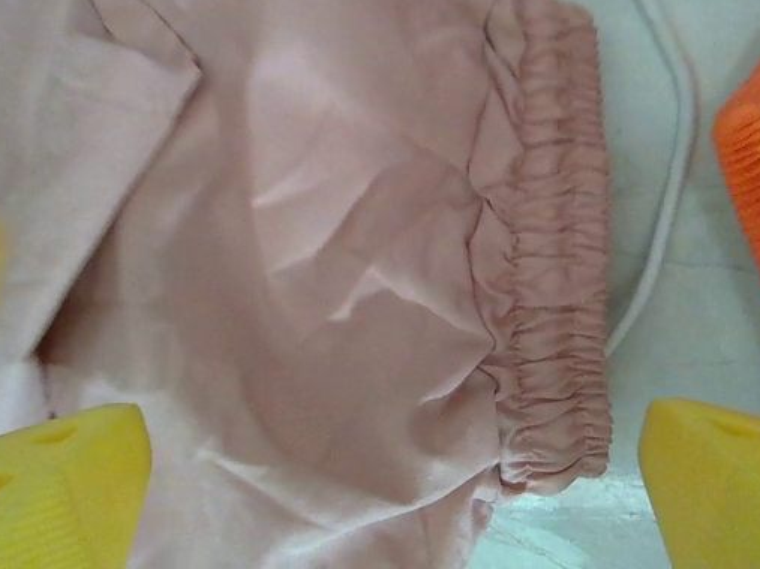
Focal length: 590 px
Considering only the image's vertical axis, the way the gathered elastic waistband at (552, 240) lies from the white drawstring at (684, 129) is down.
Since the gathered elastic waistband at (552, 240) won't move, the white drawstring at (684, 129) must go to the left in the image to meet it.
